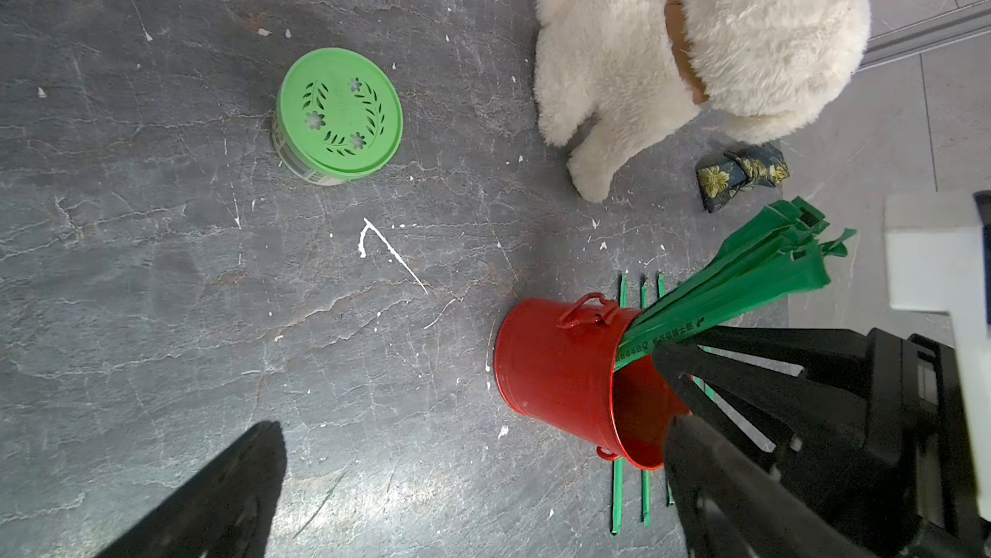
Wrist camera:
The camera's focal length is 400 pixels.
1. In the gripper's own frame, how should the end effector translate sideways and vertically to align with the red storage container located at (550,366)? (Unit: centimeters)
right 5.1 centimeters and down 11.9 centimeters
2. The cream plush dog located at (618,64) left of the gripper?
no
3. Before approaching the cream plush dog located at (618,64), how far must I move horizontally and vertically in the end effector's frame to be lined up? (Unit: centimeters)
right 11.3 centimeters and up 4.7 centimeters
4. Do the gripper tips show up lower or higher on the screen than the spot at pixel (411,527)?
higher
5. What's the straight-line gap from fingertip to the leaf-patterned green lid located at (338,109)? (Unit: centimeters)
around 18.1 centimeters
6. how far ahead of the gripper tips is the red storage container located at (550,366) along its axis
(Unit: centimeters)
around 14.0 centimeters
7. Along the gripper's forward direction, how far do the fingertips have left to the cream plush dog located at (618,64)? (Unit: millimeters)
around 274 millimeters
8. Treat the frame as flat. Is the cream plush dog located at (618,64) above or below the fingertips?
above
